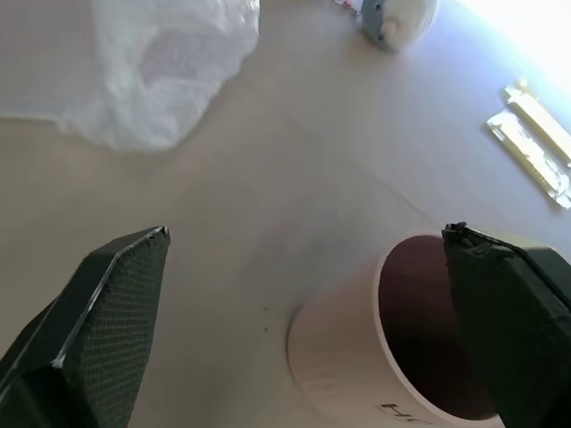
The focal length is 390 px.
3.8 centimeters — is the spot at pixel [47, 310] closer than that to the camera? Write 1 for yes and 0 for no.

0

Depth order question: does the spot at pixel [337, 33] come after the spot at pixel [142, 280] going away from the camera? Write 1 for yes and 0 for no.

1

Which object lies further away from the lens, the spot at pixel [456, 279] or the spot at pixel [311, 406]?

The spot at pixel [311, 406].

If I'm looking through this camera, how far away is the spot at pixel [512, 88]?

49.8 centimeters.

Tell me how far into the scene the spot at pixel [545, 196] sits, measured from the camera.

41.9 centimeters.

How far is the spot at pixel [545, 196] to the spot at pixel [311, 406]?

35.5 centimeters.

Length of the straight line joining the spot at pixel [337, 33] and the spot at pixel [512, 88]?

25.3 centimeters.

